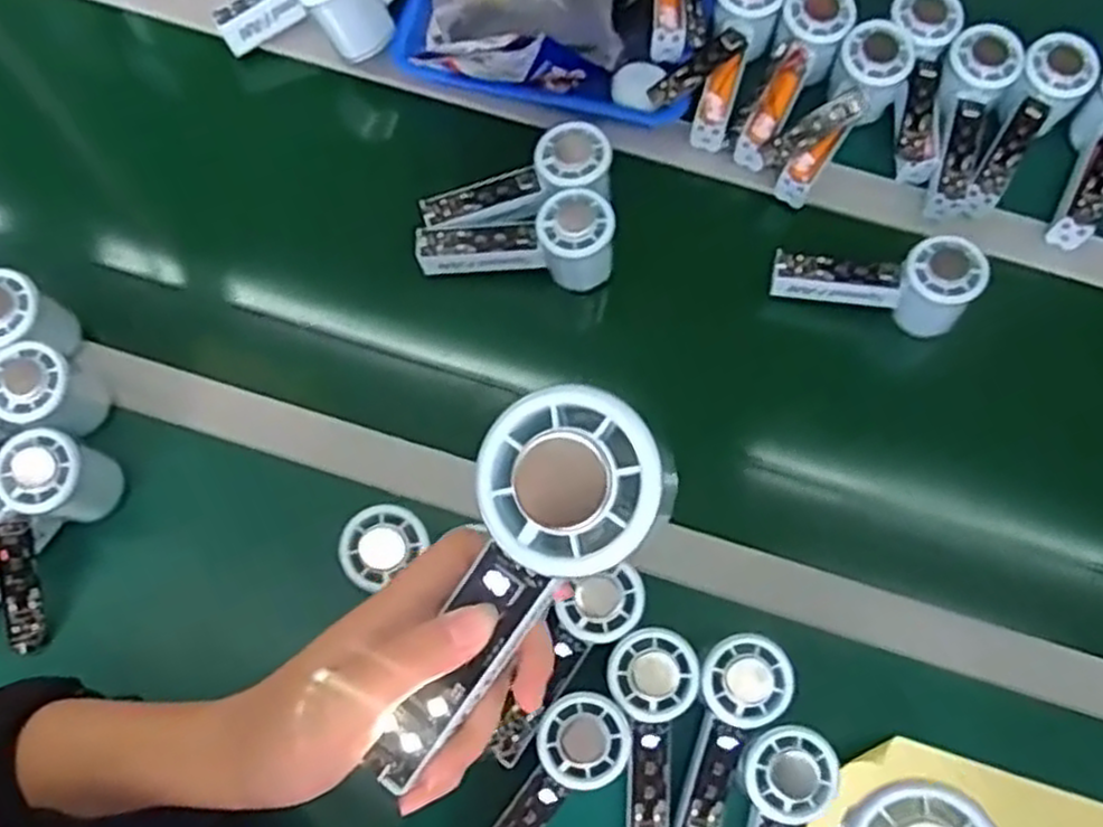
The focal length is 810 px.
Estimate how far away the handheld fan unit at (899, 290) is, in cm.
63.8
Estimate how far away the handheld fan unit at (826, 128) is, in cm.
66.3
